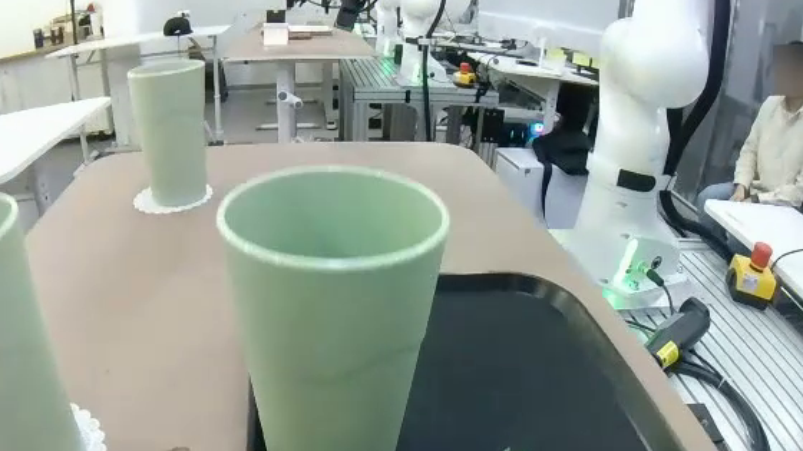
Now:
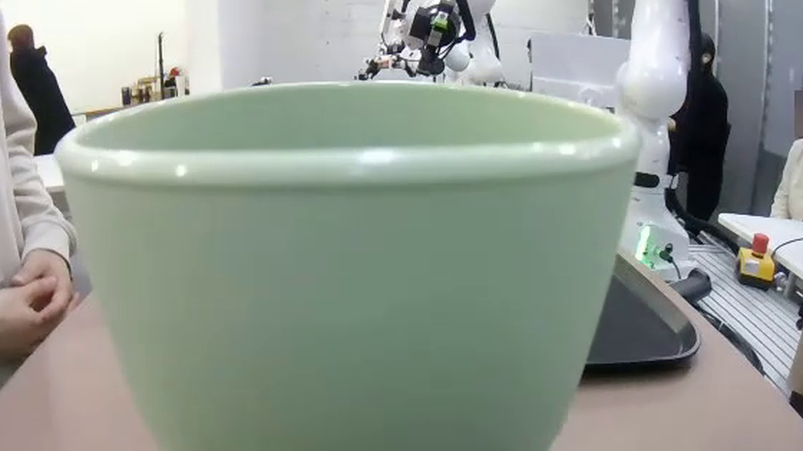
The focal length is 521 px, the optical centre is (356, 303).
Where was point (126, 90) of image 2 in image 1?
[39, 32]
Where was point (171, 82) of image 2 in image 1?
[86, 20]
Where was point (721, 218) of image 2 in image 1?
[709, 207]
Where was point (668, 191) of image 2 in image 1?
[663, 193]
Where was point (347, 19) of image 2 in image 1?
out of view
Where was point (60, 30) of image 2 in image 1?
out of view
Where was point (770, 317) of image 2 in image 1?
[771, 354]
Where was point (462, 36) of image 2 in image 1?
out of view
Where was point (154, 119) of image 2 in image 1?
moved
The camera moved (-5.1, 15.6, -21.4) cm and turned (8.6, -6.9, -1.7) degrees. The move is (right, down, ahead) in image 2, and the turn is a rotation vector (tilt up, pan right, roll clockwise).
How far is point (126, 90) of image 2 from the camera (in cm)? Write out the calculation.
Match in image 1: (39, 32)
Lens distortion: too large to triangulate
Depth ≈ 397.4 cm
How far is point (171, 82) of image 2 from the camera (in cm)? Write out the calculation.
Match in image 1: (86, 20)
Lens distortion: too large to triangulate
Depth ≈ 405.4 cm
